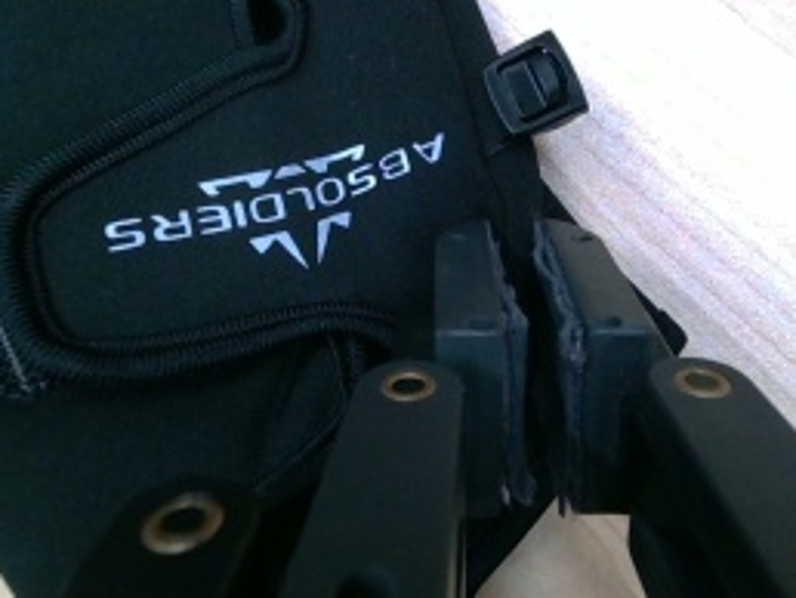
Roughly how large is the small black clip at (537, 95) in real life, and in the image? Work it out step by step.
Physical size: about 1.2 cm
Edges: (515, 47), (553, 128)
Apparent size = sqrt((553 - 515)^2 + (128 - 47)^2) = 89 px
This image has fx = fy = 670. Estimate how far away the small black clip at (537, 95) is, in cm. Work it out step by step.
Distance = focal length * physical size / apparent size = 670 * 1.2 / 89 = 9.0 cm
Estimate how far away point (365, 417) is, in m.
0.064
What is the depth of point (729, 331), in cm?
11.5
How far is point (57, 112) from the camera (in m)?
0.088
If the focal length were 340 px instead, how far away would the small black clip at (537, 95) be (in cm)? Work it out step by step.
Distance = focal length * physical size / apparent size = 340 * 1.2 / 89 = 4.6 cm
